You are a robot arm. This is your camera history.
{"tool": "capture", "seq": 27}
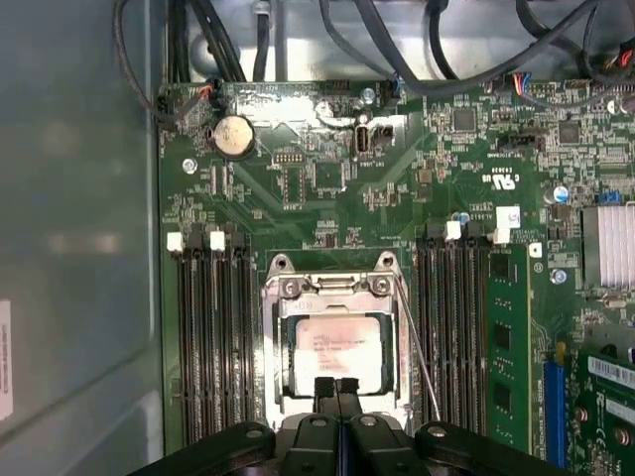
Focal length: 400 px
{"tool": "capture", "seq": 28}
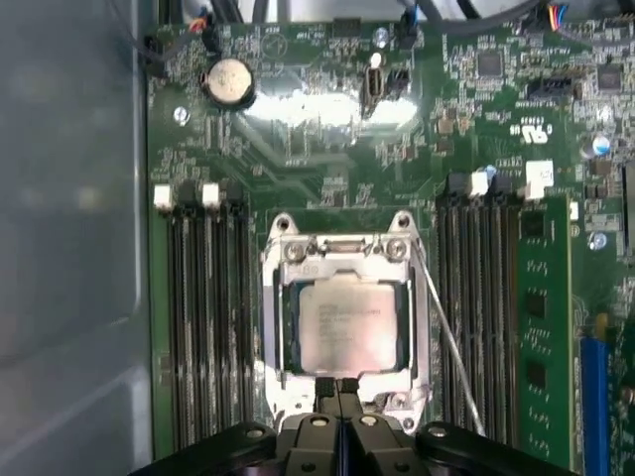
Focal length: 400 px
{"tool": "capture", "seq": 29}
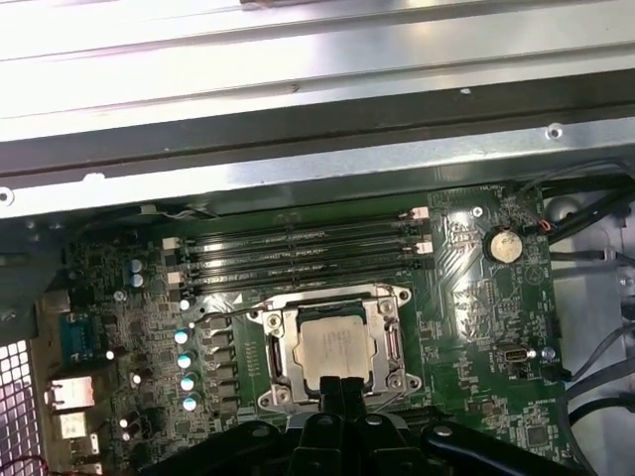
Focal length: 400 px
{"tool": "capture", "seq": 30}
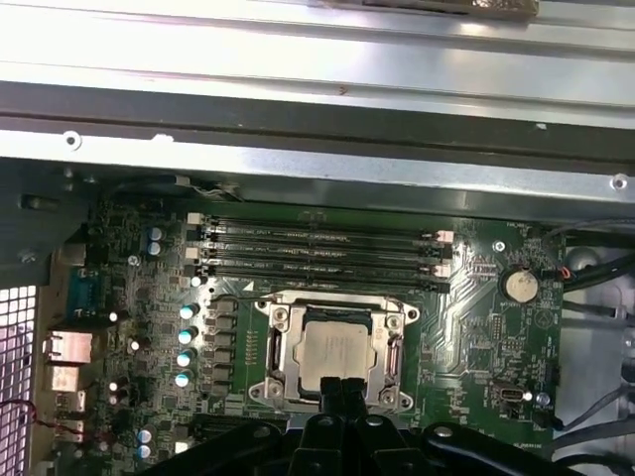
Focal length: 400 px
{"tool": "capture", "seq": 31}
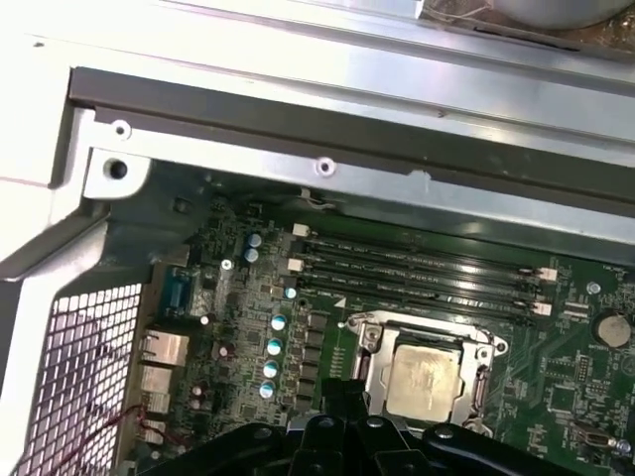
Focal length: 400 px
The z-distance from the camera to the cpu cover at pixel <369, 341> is 0.237 metres.
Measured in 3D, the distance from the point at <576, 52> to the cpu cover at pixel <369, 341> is 0.244 metres.
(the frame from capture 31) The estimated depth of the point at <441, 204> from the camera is 0.095 metres.
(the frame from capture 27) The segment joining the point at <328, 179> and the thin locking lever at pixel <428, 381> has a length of 0.117 metres.
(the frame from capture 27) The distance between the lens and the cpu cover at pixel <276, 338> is 0.201 metres.
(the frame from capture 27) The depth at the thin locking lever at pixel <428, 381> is 0.204 metres.
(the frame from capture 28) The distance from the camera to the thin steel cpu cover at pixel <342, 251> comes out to 0.177 metres.
